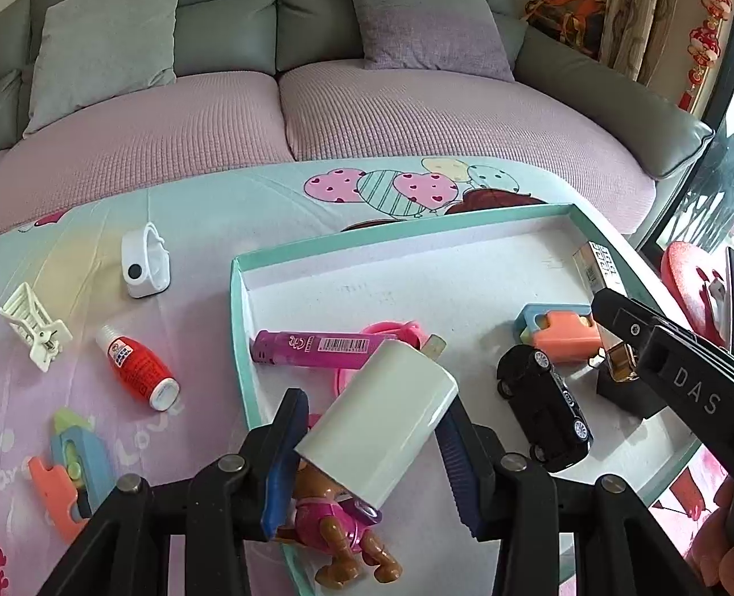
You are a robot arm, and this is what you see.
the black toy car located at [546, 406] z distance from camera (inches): 6.2
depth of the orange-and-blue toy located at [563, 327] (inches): 7.7
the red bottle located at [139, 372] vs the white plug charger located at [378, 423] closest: white plug charger
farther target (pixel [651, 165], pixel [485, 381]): pixel [651, 165]
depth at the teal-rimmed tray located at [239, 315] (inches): 7.1
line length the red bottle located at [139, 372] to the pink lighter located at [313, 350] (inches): 4.0
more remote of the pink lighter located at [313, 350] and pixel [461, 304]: pixel [461, 304]
